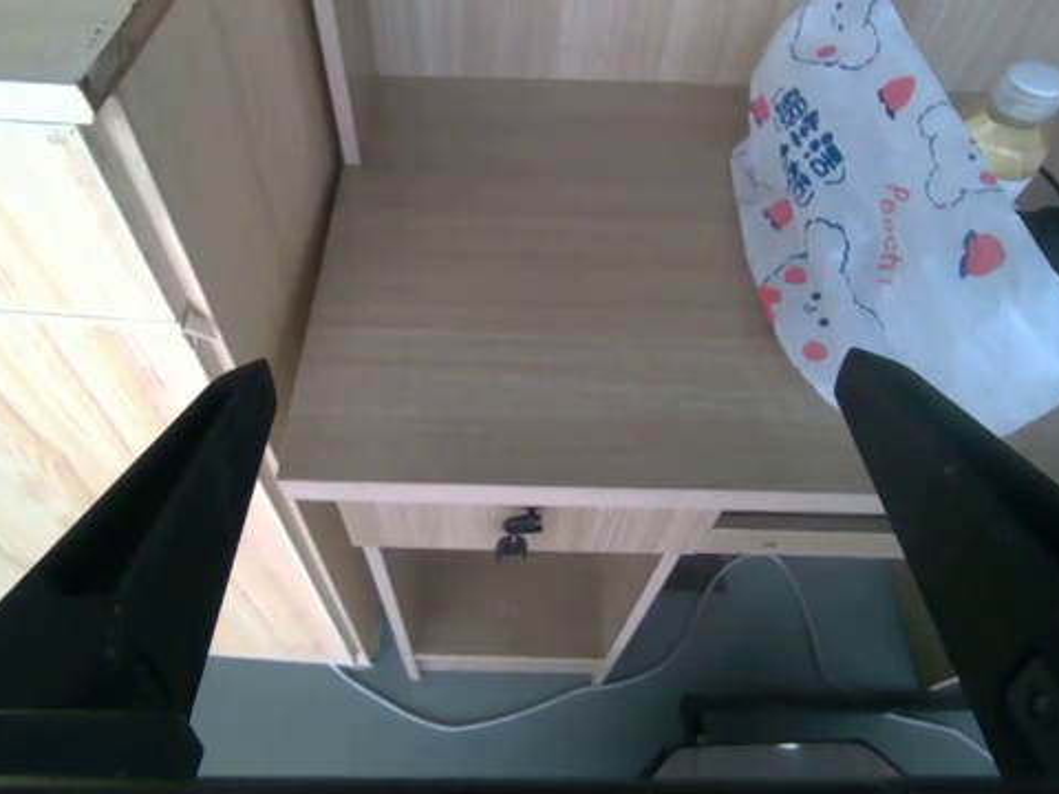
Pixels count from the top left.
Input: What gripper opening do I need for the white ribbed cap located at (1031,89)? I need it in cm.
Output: About 3.9 cm.
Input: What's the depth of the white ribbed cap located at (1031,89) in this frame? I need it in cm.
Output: 44.8 cm, roughly.
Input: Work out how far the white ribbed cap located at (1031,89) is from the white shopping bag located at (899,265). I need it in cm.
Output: Looks like 12.8 cm.
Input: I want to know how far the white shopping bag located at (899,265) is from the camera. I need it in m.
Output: 0.473 m, roughly.
